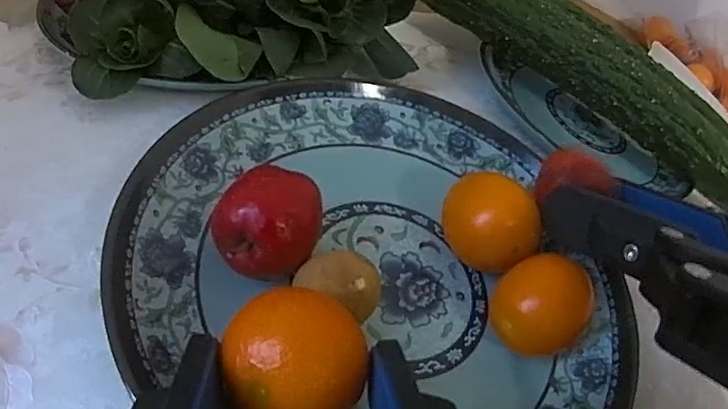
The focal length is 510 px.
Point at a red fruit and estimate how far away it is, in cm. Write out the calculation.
Location: (267, 218)
Edge pixels: (241, 274), (293, 171)
Size in the image = sqrt((293 - 241)**2 + (274 - 171)**2) = 115 px
Actual size ~ 3.2 cm
Distance from the camera = focal length * actual size / size in the image = 510 * 3.2 / 115 = 14.2 cm
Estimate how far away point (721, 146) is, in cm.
19.3
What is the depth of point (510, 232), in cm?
14.9
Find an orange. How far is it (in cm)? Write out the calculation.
Location: (295, 350)
Edge pixels: (220, 359), (368, 359)
Size in the image = 368 - 220 = 148 px
Actual size ~ 3.3 cm
Distance from the camera = focal length * actual size / size in the image = 510 * 3.3 / 148 = 11.4 cm
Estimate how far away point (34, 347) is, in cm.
13.2
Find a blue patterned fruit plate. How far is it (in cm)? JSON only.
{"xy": [384, 153], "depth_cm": 20.0}
